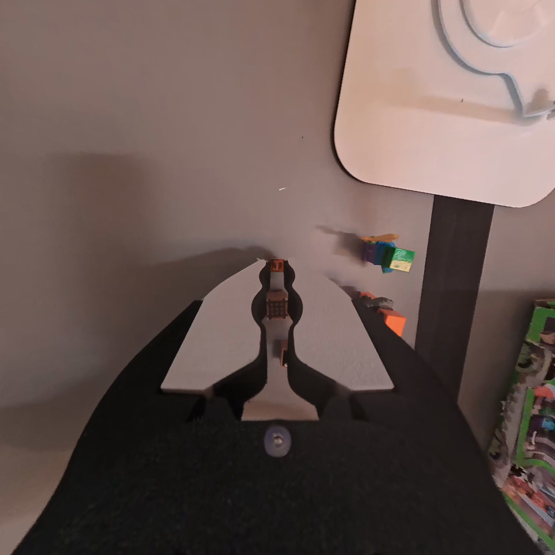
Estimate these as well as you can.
In the real scene, pixel (x=309, y=70) and pixel (x=1, y=358) are separated by 279 mm, point to point.
The estimated depth of pixel (x=477, y=222) from the camera is 171 mm.
The estimated distance from pixel (x=125, y=183) to pixel (x=202, y=126) is 59 mm.
